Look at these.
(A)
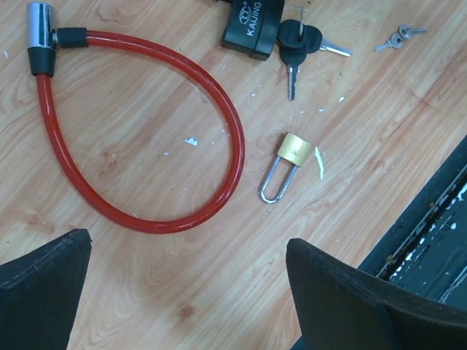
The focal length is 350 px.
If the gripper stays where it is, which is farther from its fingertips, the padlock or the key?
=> key
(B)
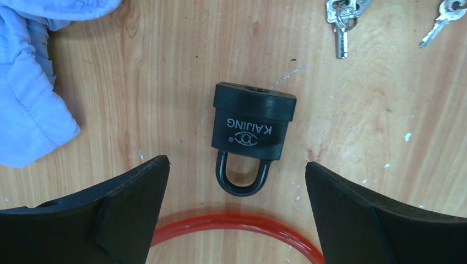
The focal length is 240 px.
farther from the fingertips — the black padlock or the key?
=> key
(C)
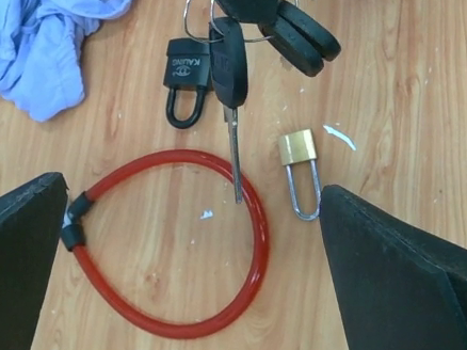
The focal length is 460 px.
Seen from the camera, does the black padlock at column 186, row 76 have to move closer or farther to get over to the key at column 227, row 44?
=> closer
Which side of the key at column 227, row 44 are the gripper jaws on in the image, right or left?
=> left
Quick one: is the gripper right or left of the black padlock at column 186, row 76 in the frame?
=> right
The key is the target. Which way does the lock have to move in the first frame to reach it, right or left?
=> right
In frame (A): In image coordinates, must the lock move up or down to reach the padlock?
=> down
